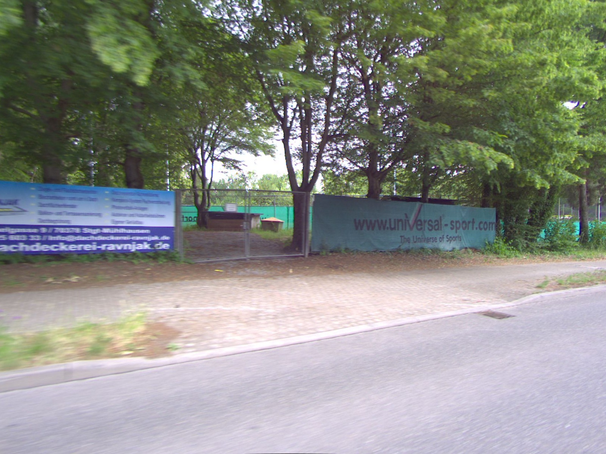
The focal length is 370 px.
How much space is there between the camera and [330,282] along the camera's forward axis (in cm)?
857

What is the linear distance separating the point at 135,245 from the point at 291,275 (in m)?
4.20

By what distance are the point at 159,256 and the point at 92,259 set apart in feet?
5.15

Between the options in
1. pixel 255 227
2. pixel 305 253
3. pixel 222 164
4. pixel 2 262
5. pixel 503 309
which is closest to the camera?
pixel 503 309

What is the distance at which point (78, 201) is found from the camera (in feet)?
29.3

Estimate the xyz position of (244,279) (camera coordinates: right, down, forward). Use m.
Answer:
(-1.32, 1.13, 8.31)

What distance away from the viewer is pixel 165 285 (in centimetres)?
737

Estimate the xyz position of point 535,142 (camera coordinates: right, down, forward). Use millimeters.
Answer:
(5869, -2065, 9593)

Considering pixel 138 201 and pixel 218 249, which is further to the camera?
pixel 218 249

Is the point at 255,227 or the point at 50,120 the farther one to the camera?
the point at 255,227

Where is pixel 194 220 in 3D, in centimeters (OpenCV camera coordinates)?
(-808, -44, 2759)

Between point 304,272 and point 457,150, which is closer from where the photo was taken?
point 457,150

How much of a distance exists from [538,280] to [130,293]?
9.42 meters

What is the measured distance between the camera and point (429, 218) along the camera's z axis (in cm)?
1536

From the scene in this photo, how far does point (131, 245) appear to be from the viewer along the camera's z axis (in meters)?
9.58

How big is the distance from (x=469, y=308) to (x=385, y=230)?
7.06m

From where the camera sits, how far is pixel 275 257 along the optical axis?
1178 centimetres

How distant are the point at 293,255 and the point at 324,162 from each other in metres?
5.56

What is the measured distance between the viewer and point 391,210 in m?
14.2

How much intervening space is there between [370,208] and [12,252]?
10.6 metres

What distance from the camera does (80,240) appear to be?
29.4 ft

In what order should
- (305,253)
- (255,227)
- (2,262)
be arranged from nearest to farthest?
(2,262), (305,253), (255,227)

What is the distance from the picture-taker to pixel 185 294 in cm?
692
